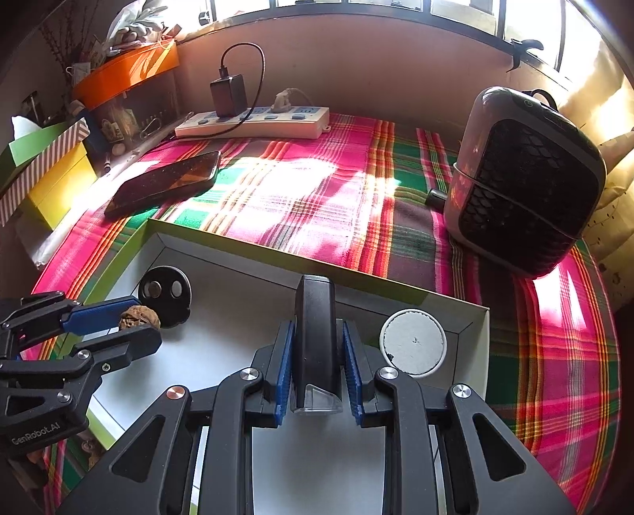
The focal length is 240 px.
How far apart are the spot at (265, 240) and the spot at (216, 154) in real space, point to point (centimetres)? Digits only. 16.3
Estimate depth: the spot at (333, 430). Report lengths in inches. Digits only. 4.2
